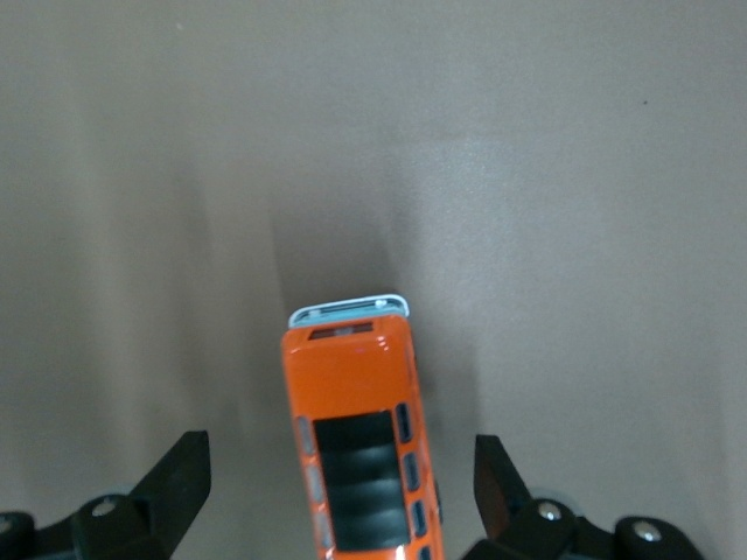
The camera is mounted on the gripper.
Do you have the bus in sight?
yes
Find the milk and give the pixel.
not in view
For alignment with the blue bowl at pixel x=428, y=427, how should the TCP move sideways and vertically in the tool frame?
not visible
